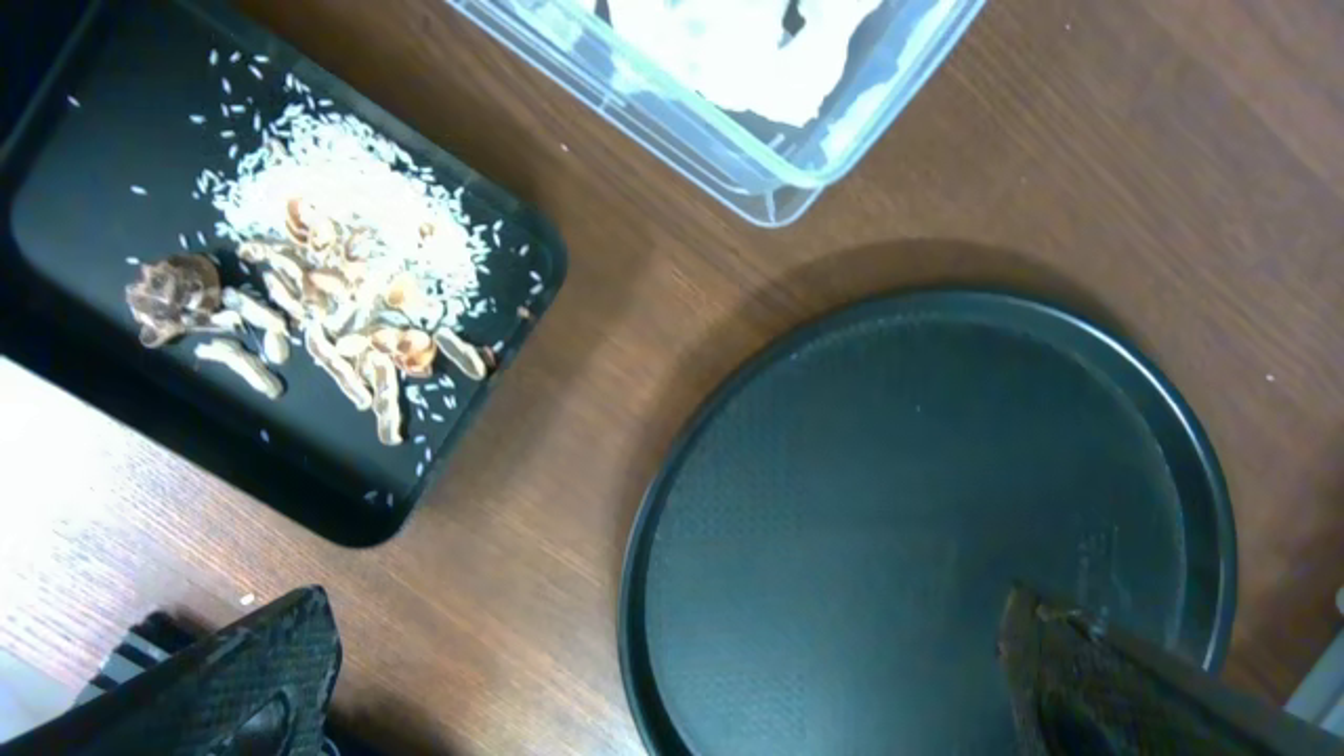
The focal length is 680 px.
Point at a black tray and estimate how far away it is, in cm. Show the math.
Location: (950, 450)
Endpoints: (636, 524), (1232, 519)
Size in pixels = √((1232 - 636)² + (524 - 519)²) = 596 px
Actual size ≈ 35.1 cm
Distance from the camera = focal length × actual size / size in pixels = 680 × 35.1 / 596 = 40.0 cm
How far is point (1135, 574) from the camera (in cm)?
41.3
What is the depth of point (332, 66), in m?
0.34
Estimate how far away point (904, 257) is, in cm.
38.1
